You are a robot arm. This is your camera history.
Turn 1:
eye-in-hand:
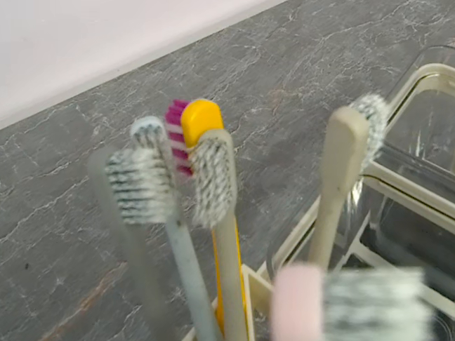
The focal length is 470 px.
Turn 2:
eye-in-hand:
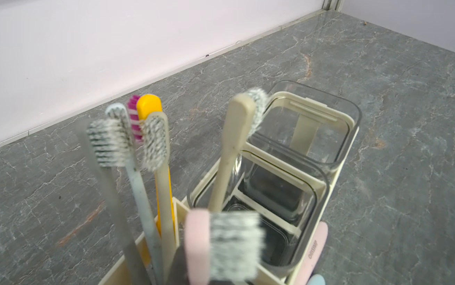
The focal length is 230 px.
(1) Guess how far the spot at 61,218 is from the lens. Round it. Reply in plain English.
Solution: 25 cm, roughly.
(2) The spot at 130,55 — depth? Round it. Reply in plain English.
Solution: Close to 39 cm.
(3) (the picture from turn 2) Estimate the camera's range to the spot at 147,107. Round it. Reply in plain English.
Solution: The camera is 10 cm from the spot at 147,107.
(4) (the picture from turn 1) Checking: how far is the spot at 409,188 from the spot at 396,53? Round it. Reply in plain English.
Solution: They're about 23 cm apart.
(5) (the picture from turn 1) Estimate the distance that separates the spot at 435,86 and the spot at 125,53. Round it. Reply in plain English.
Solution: Straight line: 31 cm.
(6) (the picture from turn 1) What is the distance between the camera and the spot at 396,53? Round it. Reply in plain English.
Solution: I'd say 40 cm.
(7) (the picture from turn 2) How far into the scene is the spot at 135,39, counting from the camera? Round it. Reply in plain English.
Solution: It's about 38 cm away.
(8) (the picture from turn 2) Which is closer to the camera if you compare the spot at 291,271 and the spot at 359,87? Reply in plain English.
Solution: The spot at 291,271 is in front.
